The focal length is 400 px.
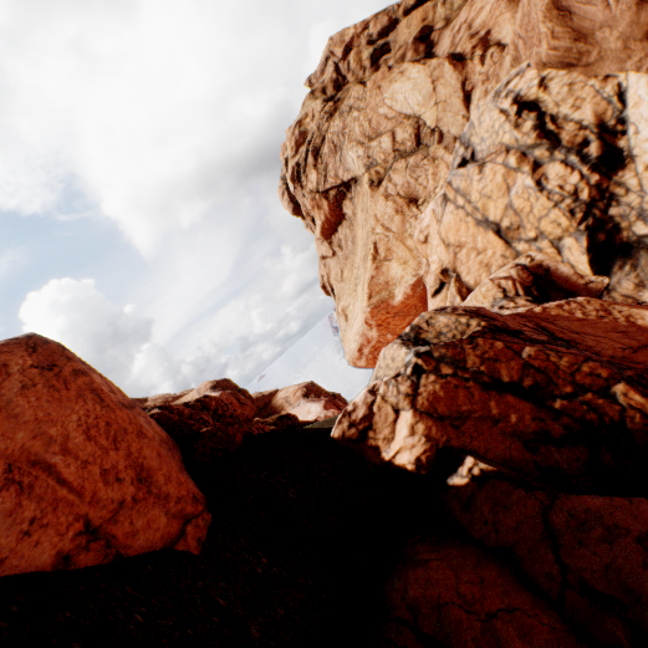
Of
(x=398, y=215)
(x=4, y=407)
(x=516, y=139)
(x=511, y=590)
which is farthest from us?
(x=398, y=215)

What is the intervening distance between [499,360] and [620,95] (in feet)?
38.0

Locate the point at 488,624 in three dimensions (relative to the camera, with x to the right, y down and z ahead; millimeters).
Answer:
(2256, 4145, 5270)

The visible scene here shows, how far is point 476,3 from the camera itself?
28192 millimetres

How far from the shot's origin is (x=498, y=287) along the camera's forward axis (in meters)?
14.3

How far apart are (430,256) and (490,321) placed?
40.1 ft

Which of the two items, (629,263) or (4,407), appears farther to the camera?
(629,263)

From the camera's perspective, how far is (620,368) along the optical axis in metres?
8.98

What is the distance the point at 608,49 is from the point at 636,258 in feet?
23.2

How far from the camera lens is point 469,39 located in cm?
2771

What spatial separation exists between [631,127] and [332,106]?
26.3 meters

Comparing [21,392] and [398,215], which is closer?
[21,392]

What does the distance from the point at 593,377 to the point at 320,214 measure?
30238 millimetres

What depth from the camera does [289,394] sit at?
52116 millimetres

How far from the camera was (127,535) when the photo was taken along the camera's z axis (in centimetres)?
596

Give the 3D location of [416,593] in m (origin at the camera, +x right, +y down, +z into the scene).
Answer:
(1.46, 4.29, 6.08)

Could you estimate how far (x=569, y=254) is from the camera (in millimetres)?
14482

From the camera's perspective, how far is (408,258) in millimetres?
27676

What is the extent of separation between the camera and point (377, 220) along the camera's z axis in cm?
2918

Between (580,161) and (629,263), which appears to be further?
(580,161)

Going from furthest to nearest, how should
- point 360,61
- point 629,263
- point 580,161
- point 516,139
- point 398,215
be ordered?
point 360,61 > point 398,215 > point 516,139 > point 580,161 > point 629,263

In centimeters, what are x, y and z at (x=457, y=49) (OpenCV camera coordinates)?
(892, -1837, 2847)

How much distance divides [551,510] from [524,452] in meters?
1.74
